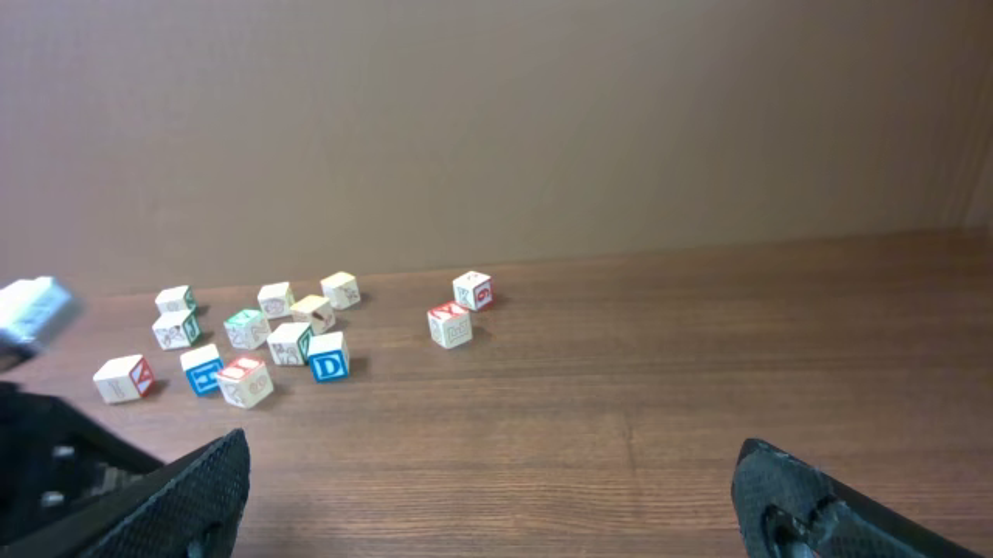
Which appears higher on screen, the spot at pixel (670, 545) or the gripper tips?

The gripper tips are higher in the image.

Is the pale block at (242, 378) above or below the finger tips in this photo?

In the photo, the pale block at (242, 378) is above the finger tips.

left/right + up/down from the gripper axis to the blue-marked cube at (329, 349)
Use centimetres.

Go 14.3 cm to the left and 16.7 cm down.

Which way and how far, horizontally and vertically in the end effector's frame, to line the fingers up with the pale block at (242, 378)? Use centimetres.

Aligning the claw with the pale block at (242, 378) in the end effector's frame takes 20.7 cm to the left and 17.7 cm down.

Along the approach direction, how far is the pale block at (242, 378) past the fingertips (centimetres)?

Around 26.8 cm forward.

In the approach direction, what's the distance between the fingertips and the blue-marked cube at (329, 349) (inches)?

Something like 11.8 in.

